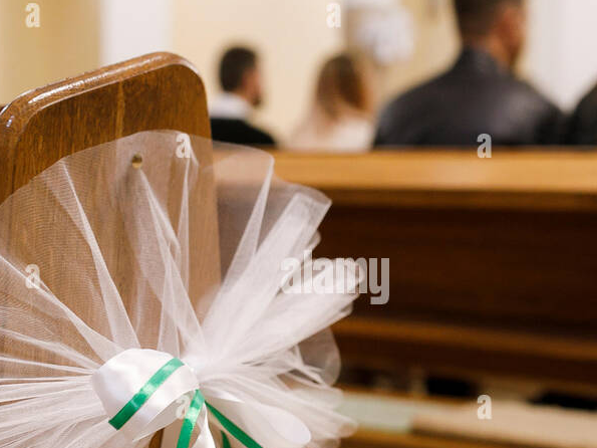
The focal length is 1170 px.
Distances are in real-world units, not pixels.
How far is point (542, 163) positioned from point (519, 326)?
14.5 inches

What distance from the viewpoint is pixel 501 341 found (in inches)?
84.3

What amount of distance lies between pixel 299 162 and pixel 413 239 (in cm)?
32

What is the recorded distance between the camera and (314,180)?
7.31 ft

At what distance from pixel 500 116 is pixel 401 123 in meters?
0.34

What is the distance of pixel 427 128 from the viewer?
3.69 metres

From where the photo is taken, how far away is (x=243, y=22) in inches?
282

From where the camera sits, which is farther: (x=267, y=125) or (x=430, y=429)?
(x=267, y=125)

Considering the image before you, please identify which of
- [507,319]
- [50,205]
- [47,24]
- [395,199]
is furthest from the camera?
[47,24]

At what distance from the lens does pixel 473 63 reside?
3.63m

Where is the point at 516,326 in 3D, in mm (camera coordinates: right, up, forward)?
(451, -212, 2403)

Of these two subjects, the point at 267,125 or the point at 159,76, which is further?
the point at 267,125

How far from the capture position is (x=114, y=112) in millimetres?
913

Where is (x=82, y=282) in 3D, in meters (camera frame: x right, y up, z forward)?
(-0.16, -0.04, 0.88)

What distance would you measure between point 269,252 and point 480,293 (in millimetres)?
1525

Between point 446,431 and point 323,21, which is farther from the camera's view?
point 323,21

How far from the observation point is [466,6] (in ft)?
11.8

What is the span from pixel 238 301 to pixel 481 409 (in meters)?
1.37

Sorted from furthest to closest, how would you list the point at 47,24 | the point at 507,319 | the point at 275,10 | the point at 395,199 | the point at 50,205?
the point at 275,10
the point at 47,24
the point at 507,319
the point at 395,199
the point at 50,205

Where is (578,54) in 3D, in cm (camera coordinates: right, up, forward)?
(160, 96, 676)

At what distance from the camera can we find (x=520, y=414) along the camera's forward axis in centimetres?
226

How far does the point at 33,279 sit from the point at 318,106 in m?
4.25

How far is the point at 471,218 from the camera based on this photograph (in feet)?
7.98
